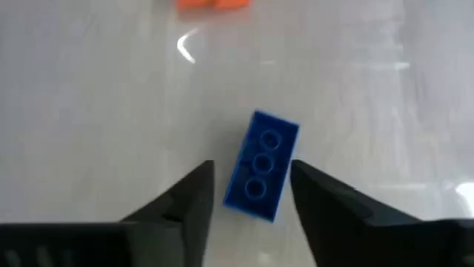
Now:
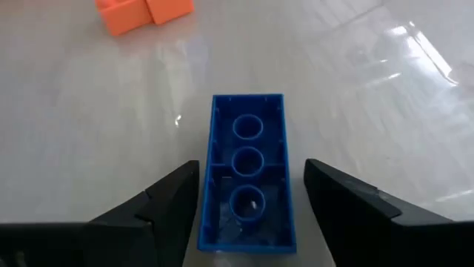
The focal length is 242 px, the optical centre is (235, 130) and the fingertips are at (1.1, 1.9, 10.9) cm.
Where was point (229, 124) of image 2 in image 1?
[259, 133]
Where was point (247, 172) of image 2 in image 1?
[260, 169]
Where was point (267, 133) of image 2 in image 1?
[280, 149]
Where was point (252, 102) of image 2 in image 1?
[279, 124]
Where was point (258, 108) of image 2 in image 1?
[281, 129]
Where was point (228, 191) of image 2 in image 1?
[246, 177]
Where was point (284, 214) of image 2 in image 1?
[273, 202]
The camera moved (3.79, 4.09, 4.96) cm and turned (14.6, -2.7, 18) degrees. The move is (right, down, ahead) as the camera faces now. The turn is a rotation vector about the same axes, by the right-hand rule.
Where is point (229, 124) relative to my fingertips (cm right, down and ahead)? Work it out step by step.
Same point in image 1: (259, 133)
Lens distortion: small
With the camera's turn undone = (259, 133) rotated by (-14.6, 2.7, -18) degrees = (281, 186)
Shift in y = 186 − 124 = 62 px
Pixels from centre = 186 − 130 = 56 px
Depth = (focal length × move down − pixels from centre × move ahead) / shift = (242 × 4.09 − 56 × 4.96) / 62 = (989.78 − 277.76) / 62 = 712.02 / 62 = 11.5 cm
Right of the camera = (x − centre x) × depth / focal length = (229 − 235) × 11.5 / 242 = -0.3 cm
Down from the camera = (y − centre y) × depth / focal length = (124 − 130) × 11.5 / 242 = -0.3 cm
From the fingertips = (right, down, depth) − fingertips = (-0.3, -0.3, 11.5) − (1.1, 1.9, 10.9) = (-1.4, -2.2, 0.6) cm
Is that point where the fingertips would close? no
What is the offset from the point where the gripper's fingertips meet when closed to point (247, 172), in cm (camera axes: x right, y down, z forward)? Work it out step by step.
Same point in image 1: (260, 169)
Lens distortion: small
With the camera's turn undone = (260, 169) rotated by (-14.6, 2.7, -18) degrees = (296, 223)
Shift in y = 223 − 172 = 51 px
Pixels from centre = 223 − 130 = 93 px
Depth = (focal length × move down − pixels from centre × move ahead) / shift = (242 × 4.09 − 93 × 4.96) / 51 = (989.78 − 461.28) / 51 = 528.5 / 51 = 10.4 cm
Right of the camera = (x − centre x) × depth / focal length = (247 − 235) × 10.4 / 242 = 0.5 cm
Down from the camera = (y − centre y) × depth / focal length = (172 − 130) × 10.4 / 242 = 1.8 cm
From the fingertips = (right, down, depth) − fingertips = (0.5, 1.8, 10.4) − (1.1, 1.9, 10.9) = (-0.6, -0.1, -0.5) cm
Is that point where the fingertips would close? yes
